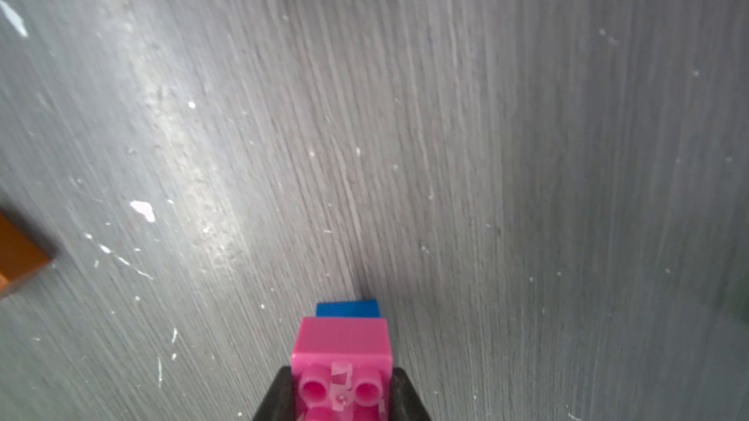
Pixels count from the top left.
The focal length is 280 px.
Measured at the fingertips, my distance to the lego located at (343, 359) is 0.014 metres.
